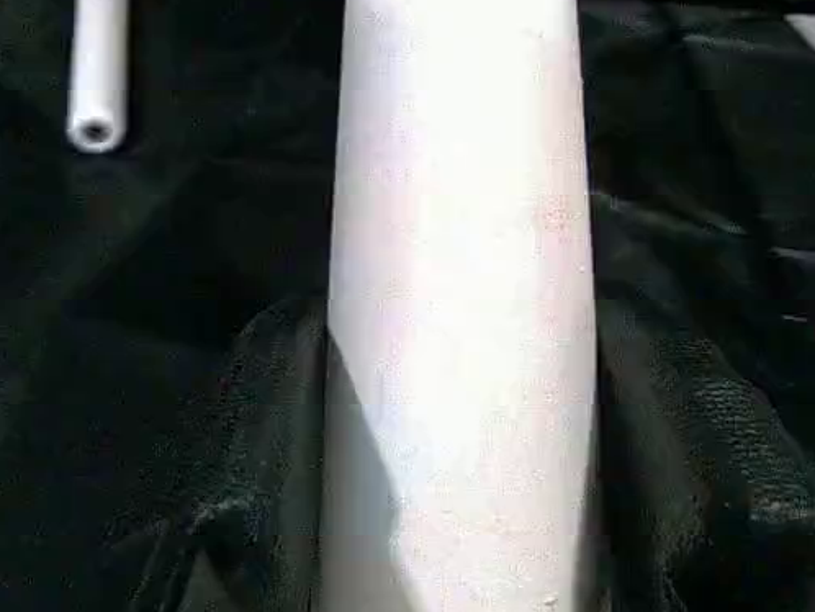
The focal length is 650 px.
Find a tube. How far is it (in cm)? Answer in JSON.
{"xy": [460, 411], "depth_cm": 8.0}
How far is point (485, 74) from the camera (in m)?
0.091
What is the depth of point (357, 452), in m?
0.083
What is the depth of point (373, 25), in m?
0.098
